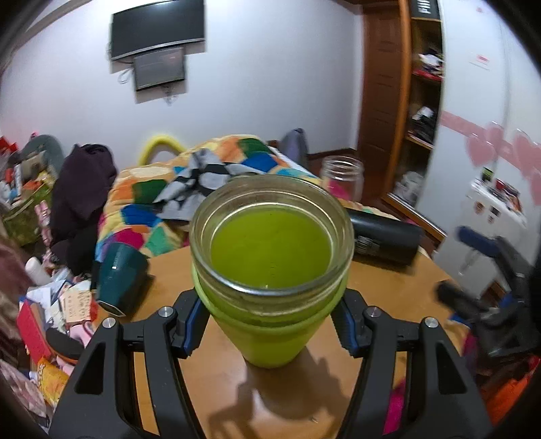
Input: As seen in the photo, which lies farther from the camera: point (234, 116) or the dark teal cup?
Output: point (234, 116)
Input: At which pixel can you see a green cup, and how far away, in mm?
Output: (270, 324), 68 millimeters
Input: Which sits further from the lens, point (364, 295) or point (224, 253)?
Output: point (364, 295)
